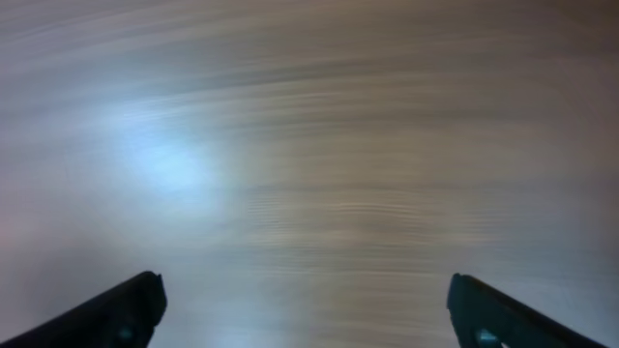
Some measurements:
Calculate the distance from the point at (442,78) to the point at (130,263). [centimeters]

35.3 centimetres

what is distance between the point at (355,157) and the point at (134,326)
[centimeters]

22.3 centimetres

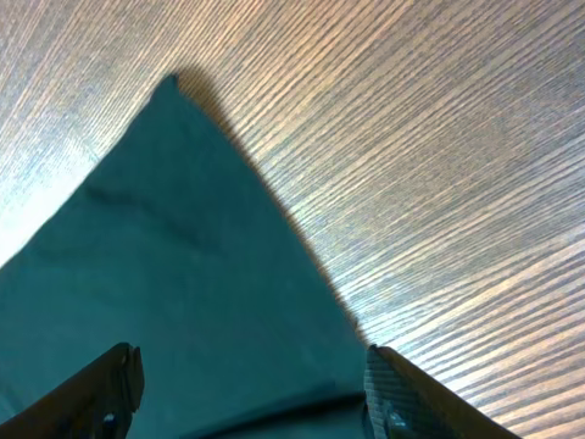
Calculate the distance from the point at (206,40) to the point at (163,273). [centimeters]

14.3 centimetres

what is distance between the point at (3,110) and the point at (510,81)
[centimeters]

30.5 centimetres

